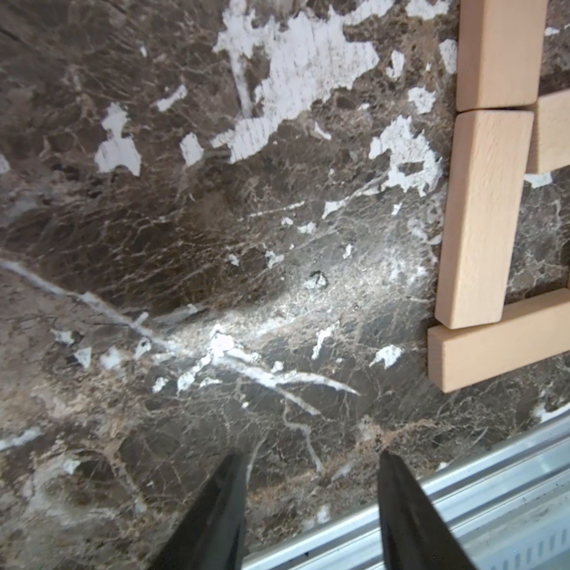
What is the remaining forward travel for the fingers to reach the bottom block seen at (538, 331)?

About 0.088 metres, forward only.

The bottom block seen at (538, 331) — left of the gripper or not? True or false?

False

